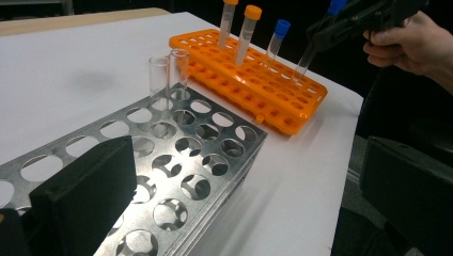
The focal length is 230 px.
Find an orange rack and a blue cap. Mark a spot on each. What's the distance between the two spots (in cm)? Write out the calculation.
Orange rack: at (282, 101), depth ≈ 30.1 cm
Blue cap: at (282, 27), depth ≈ 27.9 cm
Difference across the image ≈ 8.8 cm
Depth difference = 30.1 - 27.9 = 2.2 cm
Total distance = √(difference across the image² + depth difference²) = √(8.8² + 2.2²) = 9.1 cm
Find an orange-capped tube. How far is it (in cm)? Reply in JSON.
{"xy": [252, 13], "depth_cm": 29.4}
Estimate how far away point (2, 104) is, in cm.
24.2
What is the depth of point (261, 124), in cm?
33.5
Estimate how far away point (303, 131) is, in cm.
35.1
